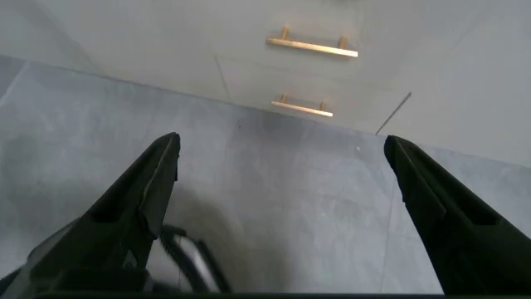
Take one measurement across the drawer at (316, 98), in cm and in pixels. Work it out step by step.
True span: about 41.5 cm
Edges: (226, 82), (391, 112)
Span in pixels = sqrt((391 - 226)^2 + (112 - 82)^2) = 168 px
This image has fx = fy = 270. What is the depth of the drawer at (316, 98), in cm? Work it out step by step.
Distance from the camera = focal length * true span / span in pixels = 270 * 41.5 / 168 = 66.7 cm
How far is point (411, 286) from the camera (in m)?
0.70
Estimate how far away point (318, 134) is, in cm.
85.7
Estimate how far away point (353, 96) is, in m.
0.63
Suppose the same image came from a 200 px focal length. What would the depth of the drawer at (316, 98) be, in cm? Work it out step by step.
Distance from the camera = focal length * true span / span in pixels = 200 * 41.5 / 168 = 49.4 cm
